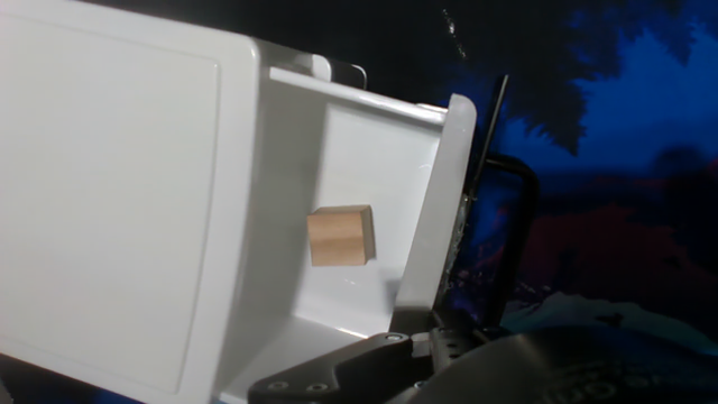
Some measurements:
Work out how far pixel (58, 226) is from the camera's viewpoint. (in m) Close to 0.236 meters.
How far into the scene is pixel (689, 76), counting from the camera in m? That's 0.339 meters.
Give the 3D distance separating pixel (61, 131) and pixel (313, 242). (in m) Roughly 0.134 meters in a straight line.
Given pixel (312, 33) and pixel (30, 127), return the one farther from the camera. I'd go with pixel (312, 33).
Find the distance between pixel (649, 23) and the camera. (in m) About 0.337 meters from the camera.
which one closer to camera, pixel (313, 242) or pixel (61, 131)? Pixel (61, 131), by the look of it.
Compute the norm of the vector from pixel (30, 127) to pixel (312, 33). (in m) Roughly 0.214 meters in a straight line.
